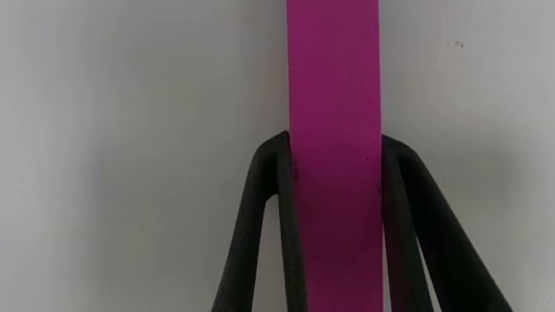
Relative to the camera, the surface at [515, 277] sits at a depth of 12.7 cm.
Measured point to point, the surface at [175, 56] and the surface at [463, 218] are 8.0 cm apart.
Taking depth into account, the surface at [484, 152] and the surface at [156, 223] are 8.1 cm apart.
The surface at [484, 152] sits 12.6 cm from the camera.
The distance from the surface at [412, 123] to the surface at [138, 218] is 7.1 cm.
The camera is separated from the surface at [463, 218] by 12.6 cm.
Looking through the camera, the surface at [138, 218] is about 13.1 cm away.
